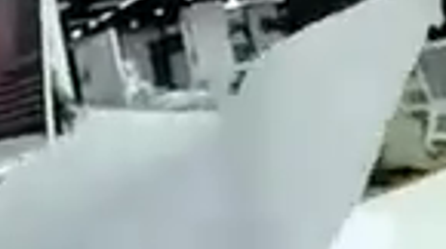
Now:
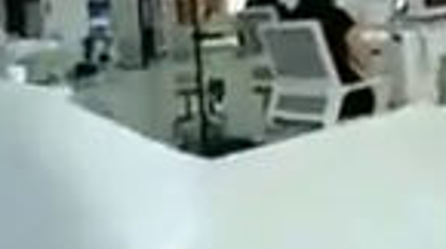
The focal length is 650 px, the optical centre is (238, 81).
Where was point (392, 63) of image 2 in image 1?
out of view
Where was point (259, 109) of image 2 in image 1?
[418, 134]
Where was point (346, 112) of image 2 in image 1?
out of view
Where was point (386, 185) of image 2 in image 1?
out of view
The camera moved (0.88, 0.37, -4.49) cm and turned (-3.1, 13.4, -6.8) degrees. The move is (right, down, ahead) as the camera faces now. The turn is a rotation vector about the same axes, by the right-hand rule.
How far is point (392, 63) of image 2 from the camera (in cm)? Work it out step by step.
Match in image 1: out of view, so can't triangulate
Depth ≈ 355.7 cm
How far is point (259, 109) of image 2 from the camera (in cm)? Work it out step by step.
Match in image 1: (418, 134)
Lens distortion: too large to triangulate
Depth ≈ 446.3 cm
